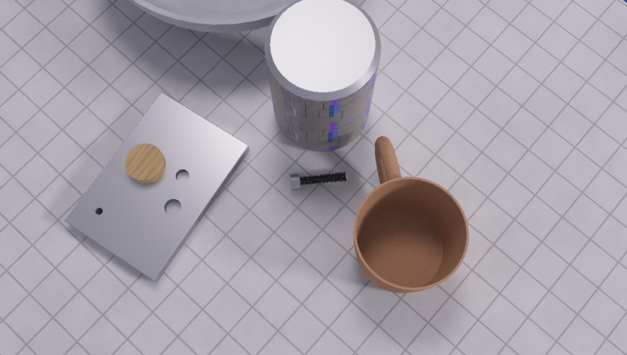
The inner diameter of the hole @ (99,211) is 0.5 cm.
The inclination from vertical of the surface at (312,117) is 0°.
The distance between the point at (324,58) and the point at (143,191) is 17.6 cm.
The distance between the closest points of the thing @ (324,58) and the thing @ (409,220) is 1.8 cm.
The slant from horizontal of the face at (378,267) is 0°.
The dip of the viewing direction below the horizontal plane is 74°.
